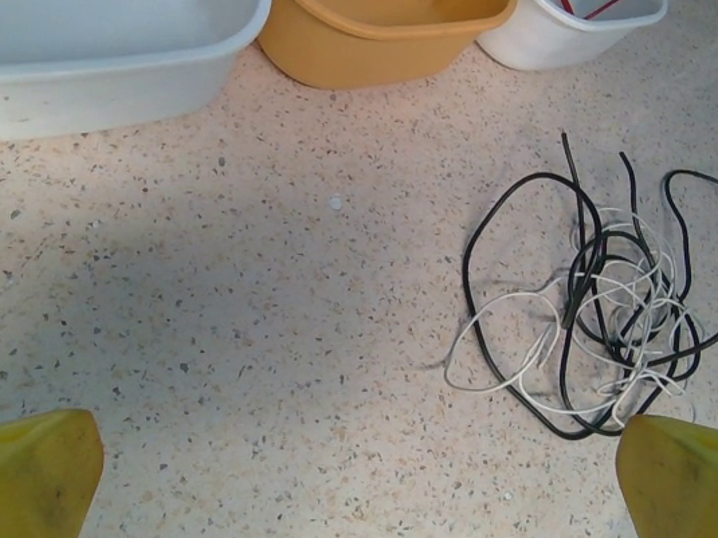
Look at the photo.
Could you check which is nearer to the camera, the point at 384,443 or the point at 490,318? point at 384,443
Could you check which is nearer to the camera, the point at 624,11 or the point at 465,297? point at 465,297
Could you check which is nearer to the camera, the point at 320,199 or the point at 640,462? point at 640,462
